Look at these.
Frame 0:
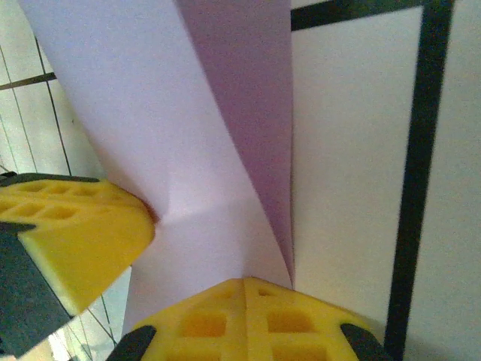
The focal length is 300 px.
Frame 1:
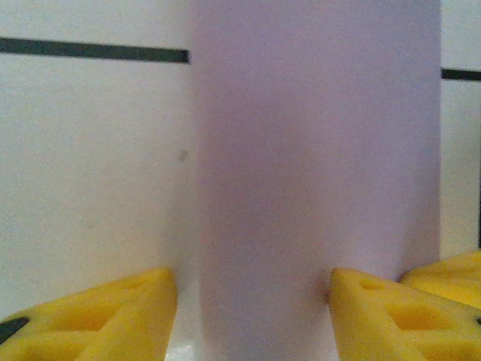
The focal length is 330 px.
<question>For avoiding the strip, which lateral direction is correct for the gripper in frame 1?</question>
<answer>Left</answer>
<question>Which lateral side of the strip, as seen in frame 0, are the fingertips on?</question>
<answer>Left</answer>
